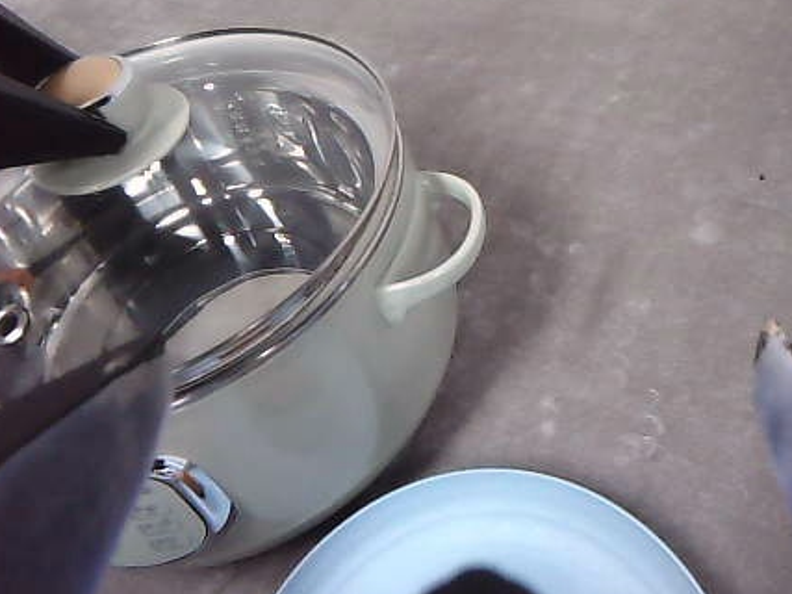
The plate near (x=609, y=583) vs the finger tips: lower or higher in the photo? The plate near (x=609, y=583) is lower in the photo.
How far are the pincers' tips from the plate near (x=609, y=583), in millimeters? Right now, the plate near (x=609, y=583) is 264 millimeters from the gripper tips.
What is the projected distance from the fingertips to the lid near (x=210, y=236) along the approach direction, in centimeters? To be level with the lid near (x=210, y=236), the gripper must still advance 32.6 centimeters.
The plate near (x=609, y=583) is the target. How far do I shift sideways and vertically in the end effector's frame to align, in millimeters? The sideways and vertical offset from the gripper's axis to the plate near (x=609, y=583) is 60 millimeters right and 207 millimeters down.
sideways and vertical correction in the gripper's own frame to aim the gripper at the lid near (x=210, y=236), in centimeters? The alignment correction needed for the lid near (x=210, y=236) in the tool frame is 14.6 centimeters left and 12.6 centimeters down.
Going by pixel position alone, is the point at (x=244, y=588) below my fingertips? Yes.
